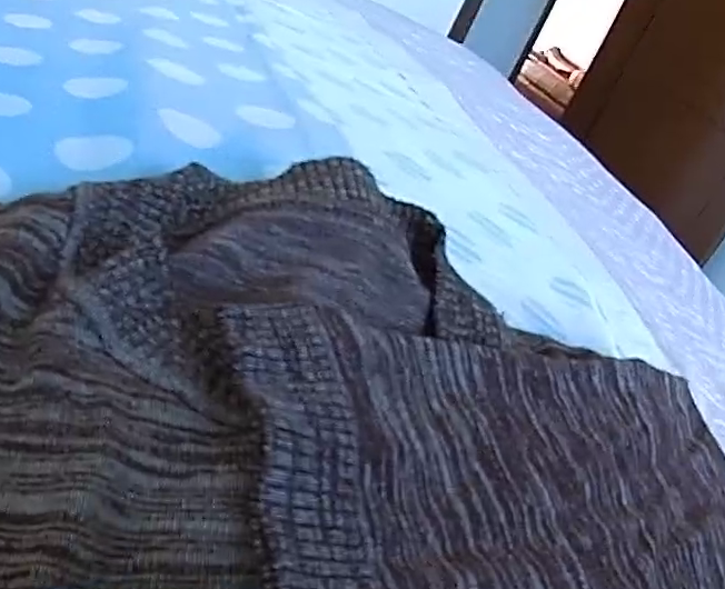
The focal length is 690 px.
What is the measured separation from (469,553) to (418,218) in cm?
13.6

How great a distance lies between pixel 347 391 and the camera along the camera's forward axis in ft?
0.557

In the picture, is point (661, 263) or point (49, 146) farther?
point (661, 263)

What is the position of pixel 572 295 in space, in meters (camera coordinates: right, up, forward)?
(0.120, 0.004, 0.376)

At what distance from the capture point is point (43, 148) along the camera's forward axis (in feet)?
0.779

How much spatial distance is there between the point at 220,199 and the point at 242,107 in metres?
0.147

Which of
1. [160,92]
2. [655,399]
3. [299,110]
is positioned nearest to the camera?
[655,399]

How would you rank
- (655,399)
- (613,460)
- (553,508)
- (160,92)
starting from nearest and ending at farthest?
(553,508), (613,460), (655,399), (160,92)

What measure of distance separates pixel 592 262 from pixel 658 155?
2195 millimetres

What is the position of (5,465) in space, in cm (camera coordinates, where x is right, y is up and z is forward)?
(-6.8, -3.2, 11.4)

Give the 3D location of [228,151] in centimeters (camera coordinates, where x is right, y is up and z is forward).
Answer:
(-5.6, 6.4, 29.3)

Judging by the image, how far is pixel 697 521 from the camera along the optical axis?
0.757ft

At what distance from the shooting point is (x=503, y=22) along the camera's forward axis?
12.918 ft

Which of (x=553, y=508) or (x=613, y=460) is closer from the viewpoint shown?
(x=553, y=508)

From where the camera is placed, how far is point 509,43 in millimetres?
4048

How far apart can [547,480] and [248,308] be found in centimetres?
10.4

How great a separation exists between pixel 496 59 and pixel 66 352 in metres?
4.329

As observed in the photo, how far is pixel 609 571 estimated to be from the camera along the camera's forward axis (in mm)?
184

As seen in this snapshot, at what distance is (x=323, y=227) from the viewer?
22.3cm

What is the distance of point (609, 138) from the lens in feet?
8.393

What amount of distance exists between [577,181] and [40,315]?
62.5 centimetres

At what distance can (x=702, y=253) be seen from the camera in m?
2.179

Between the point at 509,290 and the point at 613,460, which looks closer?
the point at 613,460
